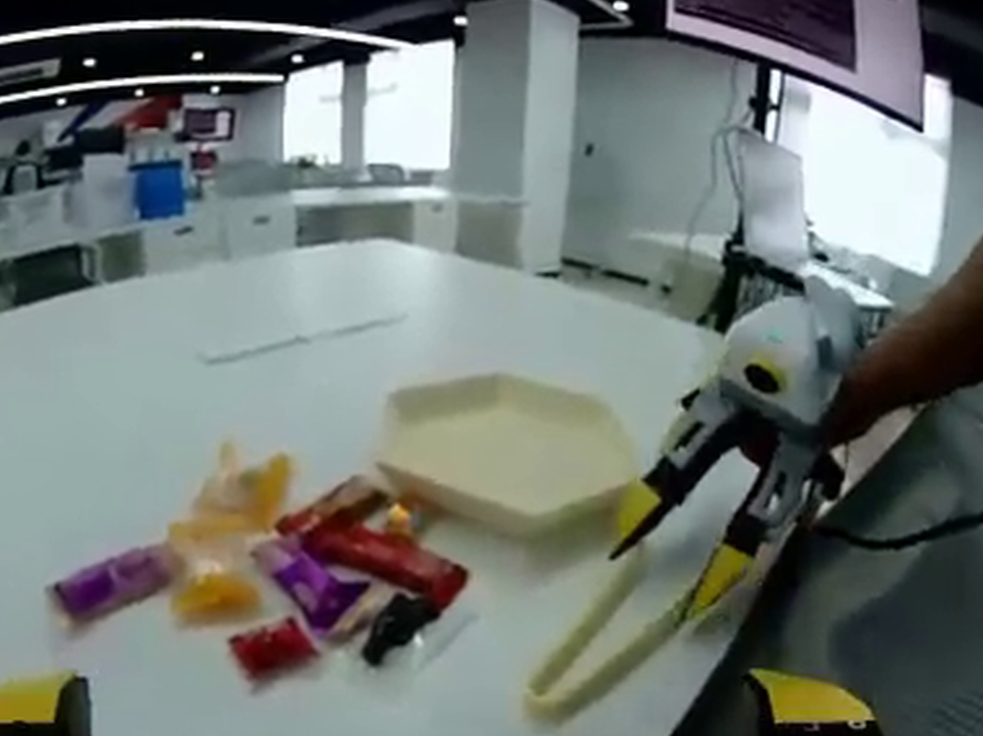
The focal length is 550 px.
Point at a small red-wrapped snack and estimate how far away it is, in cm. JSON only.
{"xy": [391, 557], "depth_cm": 31.1}
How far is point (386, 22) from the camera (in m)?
4.545
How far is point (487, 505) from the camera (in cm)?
33.5
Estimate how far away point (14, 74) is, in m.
3.620
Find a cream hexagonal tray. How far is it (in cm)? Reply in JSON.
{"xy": [518, 453], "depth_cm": 44.0}
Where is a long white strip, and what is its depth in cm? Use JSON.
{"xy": [193, 76], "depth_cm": 540.8}
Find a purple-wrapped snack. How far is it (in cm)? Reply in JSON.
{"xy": [123, 581], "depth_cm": 27.6}
